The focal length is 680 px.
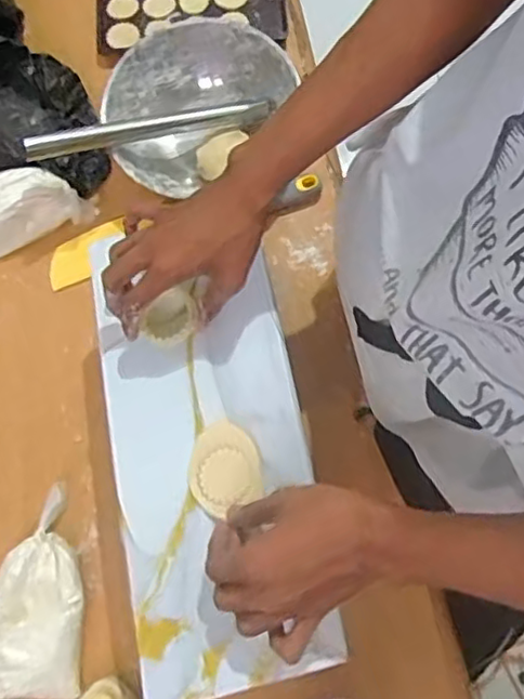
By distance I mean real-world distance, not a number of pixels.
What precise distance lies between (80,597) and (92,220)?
37.2 cm

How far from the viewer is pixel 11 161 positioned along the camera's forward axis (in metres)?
0.760

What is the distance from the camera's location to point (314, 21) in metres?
1.762

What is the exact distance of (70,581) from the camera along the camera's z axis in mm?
741

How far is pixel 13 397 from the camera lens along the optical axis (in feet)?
2.582

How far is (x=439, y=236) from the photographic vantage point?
40.5 cm

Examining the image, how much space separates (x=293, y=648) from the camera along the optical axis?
55.0 centimetres

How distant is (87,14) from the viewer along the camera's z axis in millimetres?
926

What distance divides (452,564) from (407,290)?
17.1 centimetres

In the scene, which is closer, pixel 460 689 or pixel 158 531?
pixel 158 531

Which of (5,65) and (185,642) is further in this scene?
(5,65)

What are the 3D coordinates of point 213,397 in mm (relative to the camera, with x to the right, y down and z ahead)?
(-40, 34, 624)

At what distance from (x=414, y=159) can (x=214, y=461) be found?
31.2cm

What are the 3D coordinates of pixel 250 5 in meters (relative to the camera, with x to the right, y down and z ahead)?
(-0.017, -0.439, 0.804)

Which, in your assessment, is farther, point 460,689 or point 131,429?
point 460,689

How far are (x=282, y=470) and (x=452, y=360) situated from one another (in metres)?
0.216

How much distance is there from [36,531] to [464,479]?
42.3cm

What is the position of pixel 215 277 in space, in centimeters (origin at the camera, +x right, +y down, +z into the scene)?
(-3.6, -6.2, 56.0)

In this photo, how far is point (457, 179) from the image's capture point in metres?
0.381

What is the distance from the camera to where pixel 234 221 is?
0.530m

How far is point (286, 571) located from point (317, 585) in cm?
2.5
